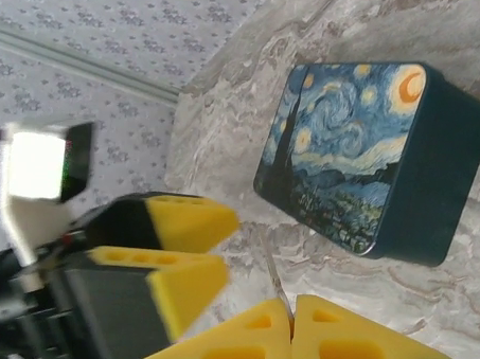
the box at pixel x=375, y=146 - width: 12.7 centimetres.
